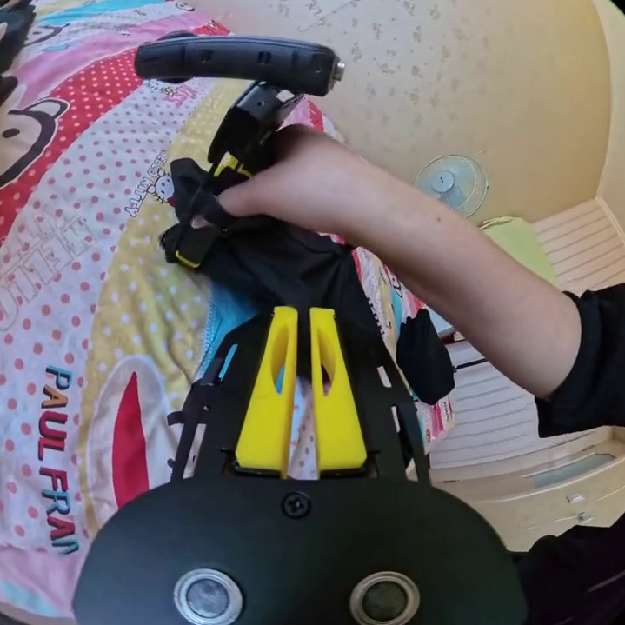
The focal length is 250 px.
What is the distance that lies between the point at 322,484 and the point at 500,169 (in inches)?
97.84

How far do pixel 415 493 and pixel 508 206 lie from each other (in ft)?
9.602

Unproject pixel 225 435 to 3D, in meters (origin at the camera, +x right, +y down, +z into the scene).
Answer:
(-0.026, 0.036, 0.065)

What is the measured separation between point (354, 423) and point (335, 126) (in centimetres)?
163.0

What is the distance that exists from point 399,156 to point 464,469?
10.013 feet

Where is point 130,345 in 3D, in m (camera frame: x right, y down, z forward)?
(-0.170, 0.031, 0.191)

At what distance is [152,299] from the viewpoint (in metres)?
0.223

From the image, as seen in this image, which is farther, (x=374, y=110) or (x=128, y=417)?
(x=374, y=110)

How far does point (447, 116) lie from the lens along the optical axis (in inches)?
45.17

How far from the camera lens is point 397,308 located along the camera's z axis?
93.1 cm

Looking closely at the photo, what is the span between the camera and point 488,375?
6.922ft

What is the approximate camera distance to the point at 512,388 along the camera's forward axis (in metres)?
1.933

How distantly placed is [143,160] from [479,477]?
10.483ft

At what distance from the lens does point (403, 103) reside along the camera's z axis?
109.0 cm

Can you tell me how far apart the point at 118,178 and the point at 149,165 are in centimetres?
5.4

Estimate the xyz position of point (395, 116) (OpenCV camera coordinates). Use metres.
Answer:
(0.510, -1.195, 1.173)

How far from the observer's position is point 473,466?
79.80 inches

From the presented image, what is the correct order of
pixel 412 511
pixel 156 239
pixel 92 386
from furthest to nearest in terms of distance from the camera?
pixel 156 239 > pixel 92 386 > pixel 412 511

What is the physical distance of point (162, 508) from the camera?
0.131 feet

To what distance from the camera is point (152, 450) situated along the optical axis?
0.545 feet

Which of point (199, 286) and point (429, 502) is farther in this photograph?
point (199, 286)

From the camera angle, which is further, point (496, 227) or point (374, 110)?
point (496, 227)

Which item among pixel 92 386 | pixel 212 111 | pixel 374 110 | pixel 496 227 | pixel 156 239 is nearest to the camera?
pixel 92 386
